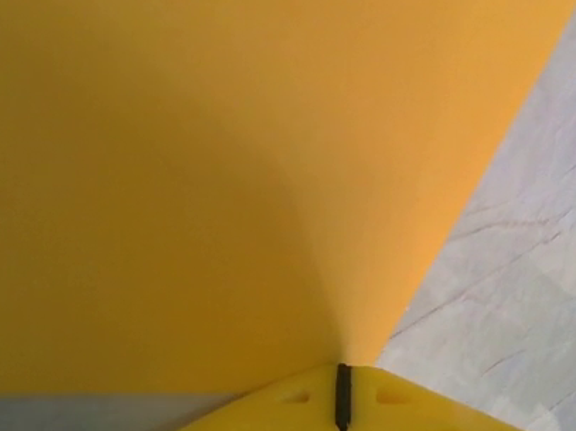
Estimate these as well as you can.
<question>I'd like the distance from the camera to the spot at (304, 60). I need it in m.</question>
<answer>0.062</answer>
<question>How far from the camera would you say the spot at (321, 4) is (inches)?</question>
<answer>2.4</answer>
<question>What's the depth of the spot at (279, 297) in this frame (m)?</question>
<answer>0.077</answer>
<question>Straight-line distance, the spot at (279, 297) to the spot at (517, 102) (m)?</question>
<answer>0.052</answer>
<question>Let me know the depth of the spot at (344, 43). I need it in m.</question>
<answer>0.064</answer>
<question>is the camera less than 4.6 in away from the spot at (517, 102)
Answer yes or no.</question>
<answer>yes</answer>
